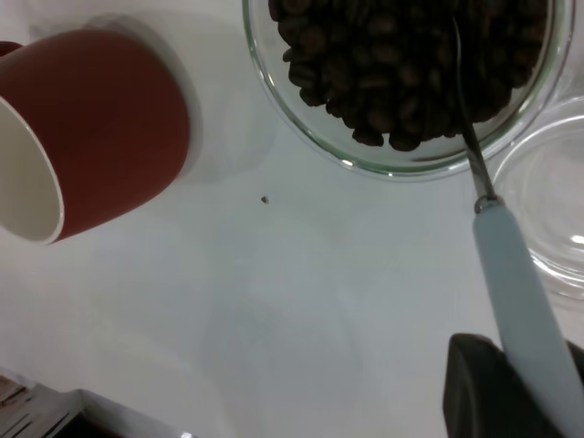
Prompt: Which would the camera see as farther away: point [130, 303] or the blue spoon at pixel [516, 292]? Use a full sentence.
Response: As for point [130, 303] and the blue spoon at pixel [516, 292], the farther away is point [130, 303].

Prompt: Next: point [391, 404] or point [219, 387], which is closer to the camera? Use a full sentence.
Response: Depth-wise, of point [391, 404] and point [219, 387], the nearer is point [391, 404].

Prompt: How far is point [528, 424] from me, looking through this camera? (in cm) Use a full sentence.
Response: From the look of it, point [528, 424] is 8.6 cm from the camera.

Prompt: Is point [194, 263] more than 16 cm from where the picture was taken?
Response: yep

Prompt: How far back from the lens is point [312, 31]? (in cm) Use a full sentence.
Response: From where the picture was taken, point [312, 31] is about 16.0 cm away.

Prompt: In this picture, how far from the camera is point [58, 109]? (in cm) Use a full sentence.
Response: The depth of point [58, 109] is 23.2 cm.

